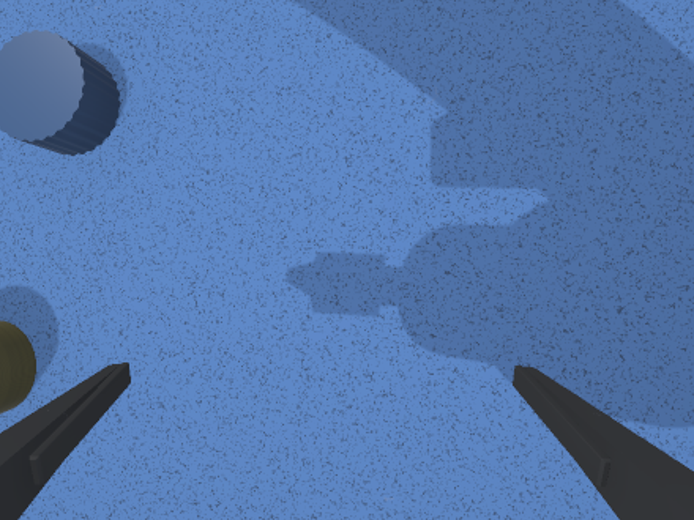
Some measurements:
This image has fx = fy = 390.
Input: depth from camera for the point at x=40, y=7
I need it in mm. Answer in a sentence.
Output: Looking through the camera, the point at x=40, y=7 is about 190 millimeters away.
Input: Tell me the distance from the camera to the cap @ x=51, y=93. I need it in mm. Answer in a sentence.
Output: The range from the camera to the cap @ x=51, y=93 is 163 millimeters.
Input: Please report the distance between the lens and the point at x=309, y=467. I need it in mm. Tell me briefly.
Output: The scene depth at the point at x=309, y=467 is 177 millimeters.
